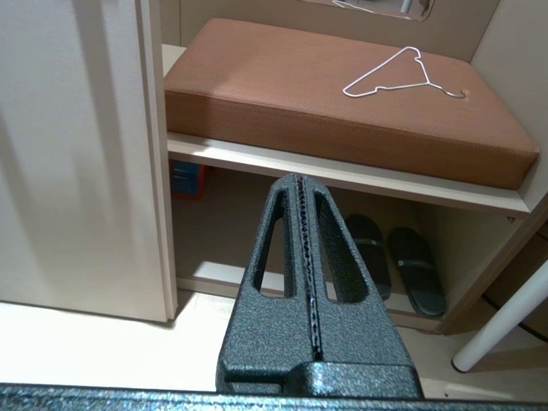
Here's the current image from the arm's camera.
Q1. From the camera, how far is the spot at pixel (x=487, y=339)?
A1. Along the camera's viewing axis, the spot at pixel (x=487, y=339) is 803 millimeters out.

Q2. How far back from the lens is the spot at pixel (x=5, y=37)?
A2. From the viewpoint of this photo, the spot at pixel (x=5, y=37) is 443 millimeters away.

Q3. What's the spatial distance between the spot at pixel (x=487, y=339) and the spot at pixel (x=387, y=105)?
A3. The actual distance between the spot at pixel (x=487, y=339) and the spot at pixel (x=387, y=105) is close to 545 millimeters.

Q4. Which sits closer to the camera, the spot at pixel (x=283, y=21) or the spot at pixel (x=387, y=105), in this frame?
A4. Of the spot at pixel (x=283, y=21) and the spot at pixel (x=387, y=105), nearest the camera position is the spot at pixel (x=387, y=105).

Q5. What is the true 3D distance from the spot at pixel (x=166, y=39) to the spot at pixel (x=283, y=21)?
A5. The segment joining the spot at pixel (x=166, y=39) and the spot at pixel (x=283, y=21) has a length of 330 millimeters.

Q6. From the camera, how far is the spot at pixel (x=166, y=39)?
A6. Measured from the camera, the spot at pixel (x=166, y=39) is 1020 millimeters away.

